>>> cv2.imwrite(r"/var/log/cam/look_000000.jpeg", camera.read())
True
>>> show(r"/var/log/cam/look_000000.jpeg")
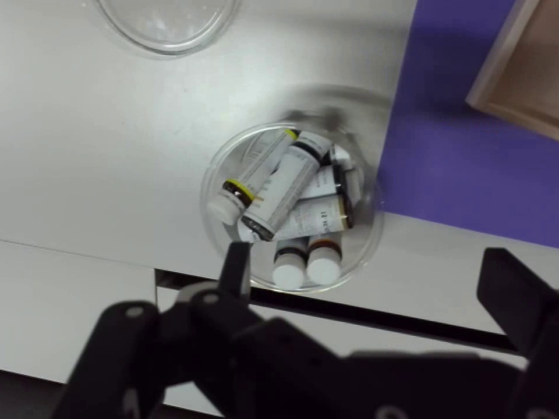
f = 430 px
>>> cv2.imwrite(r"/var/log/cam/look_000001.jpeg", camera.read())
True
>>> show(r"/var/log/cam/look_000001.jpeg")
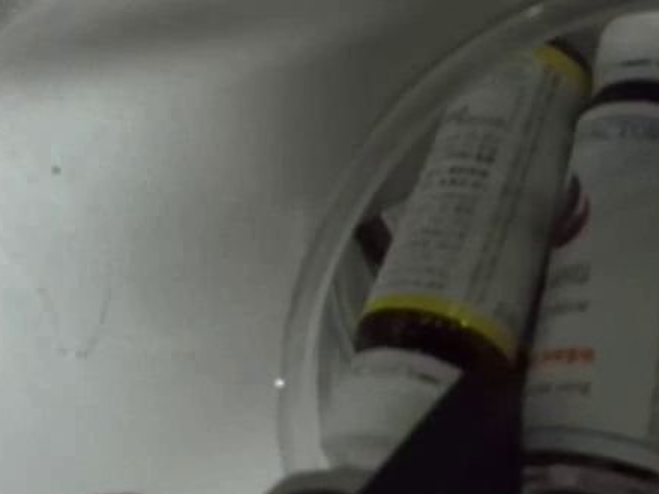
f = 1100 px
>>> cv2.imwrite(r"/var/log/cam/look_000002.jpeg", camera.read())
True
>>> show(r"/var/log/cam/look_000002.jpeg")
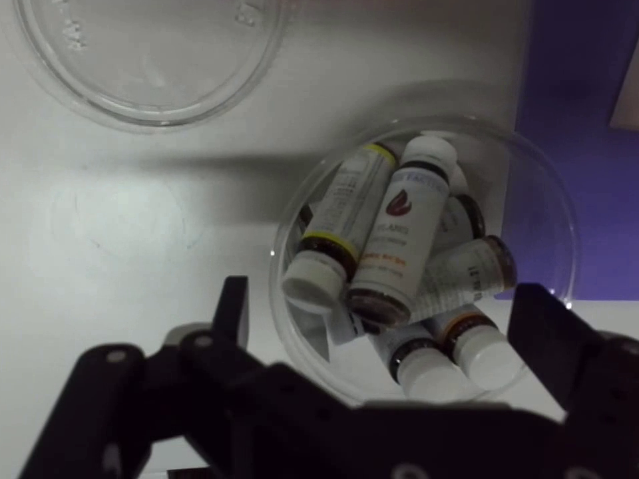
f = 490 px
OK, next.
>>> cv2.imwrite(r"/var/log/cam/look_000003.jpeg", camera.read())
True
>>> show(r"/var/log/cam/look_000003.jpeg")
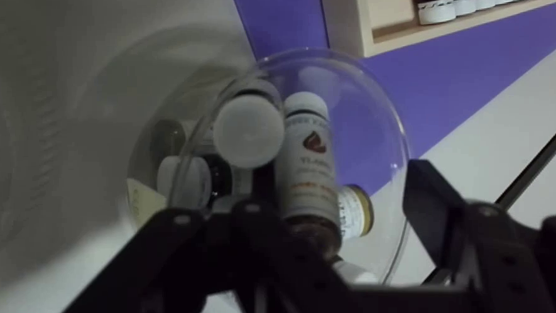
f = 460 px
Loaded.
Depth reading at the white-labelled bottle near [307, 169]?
about 171 millimetres
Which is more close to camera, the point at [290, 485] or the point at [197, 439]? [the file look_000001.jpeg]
the point at [290, 485]
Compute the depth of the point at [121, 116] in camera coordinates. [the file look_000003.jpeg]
about 199 millimetres
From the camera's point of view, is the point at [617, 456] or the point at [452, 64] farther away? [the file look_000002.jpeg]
the point at [452, 64]
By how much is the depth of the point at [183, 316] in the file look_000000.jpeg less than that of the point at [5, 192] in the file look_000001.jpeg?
102 millimetres
